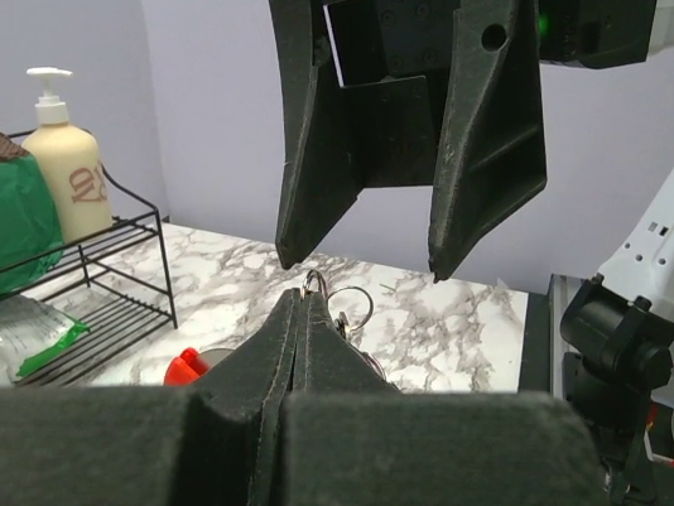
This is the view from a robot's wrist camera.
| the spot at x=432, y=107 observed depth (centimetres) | 20.5 |
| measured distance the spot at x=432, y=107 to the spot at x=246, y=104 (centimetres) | 71.1 |
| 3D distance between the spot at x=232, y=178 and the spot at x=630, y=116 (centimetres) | 65.0 |
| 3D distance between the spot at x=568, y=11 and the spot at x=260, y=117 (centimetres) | 67.2 |
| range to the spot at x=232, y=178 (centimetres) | 93.1 |
